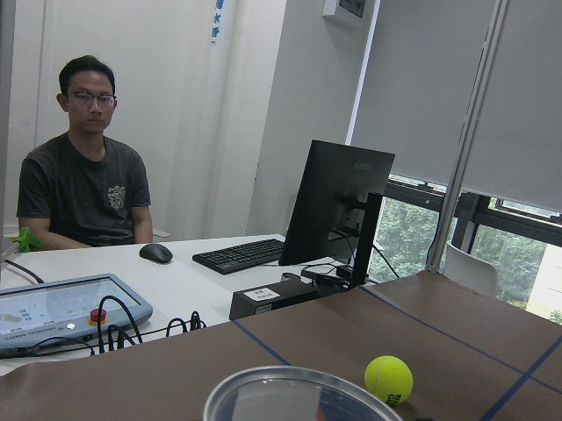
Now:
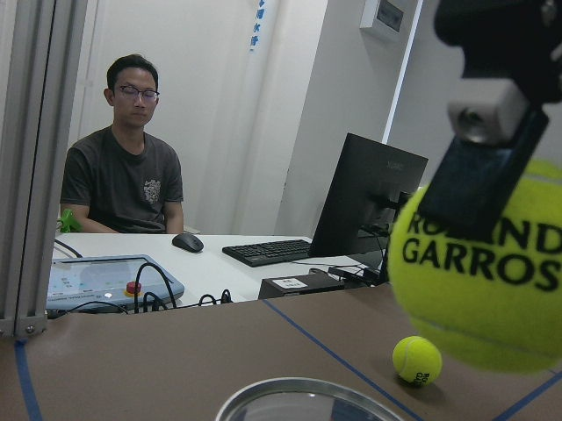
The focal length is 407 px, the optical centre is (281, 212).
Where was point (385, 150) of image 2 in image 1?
[350, 151]
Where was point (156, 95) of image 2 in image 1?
[113, 98]
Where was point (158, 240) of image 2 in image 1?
[124, 253]
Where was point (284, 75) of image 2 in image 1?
[248, 67]
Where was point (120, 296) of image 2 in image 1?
[84, 326]
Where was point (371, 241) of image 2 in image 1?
[341, 243]
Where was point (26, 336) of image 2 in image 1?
out of view
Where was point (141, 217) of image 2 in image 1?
[107, 225]
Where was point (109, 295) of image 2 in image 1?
[72, 325]
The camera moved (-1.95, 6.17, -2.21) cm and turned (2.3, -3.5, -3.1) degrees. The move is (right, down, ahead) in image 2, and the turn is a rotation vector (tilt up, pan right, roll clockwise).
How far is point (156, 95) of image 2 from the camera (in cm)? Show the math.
In image 1: (113, 98)
Lens distortion: small
With the camera's turn undone = (113, 98) rotated by (-2.3, 3.5, 3.1) degrees = (149, 110)
Parallax in y = 110 - 95 = 15 px
Pixels from centre = 110 - 212 = -102 px
Depth = (focal length * move down - pixels from centre * move ahead) / parallax = (407 * 6.17 - (-102) * (-2.21)) / 15 = (2511.19 - 225.42) / 15 = 2285.77 / 15 = 152.4 cm
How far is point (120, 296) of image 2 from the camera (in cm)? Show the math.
In image 1: (84, 326)
Lens distortion: small
With the camera's turn undone = (84, 326) rotated by (-2.3, 3.5, 3.1) degrees = (106, 330)
Parallax in y = 330 - 296 = 34 px
Pixels from centre = 330 - 212 = 118 px
Depth = (focal length * move down - pixels from centre * move ahead) / parallax = (407 * 6.17 - 118 * (-2.21)) / 34 = (2511.19 - (-260.78)) / 34 = 2771.97 / 34 = 81.5 cm
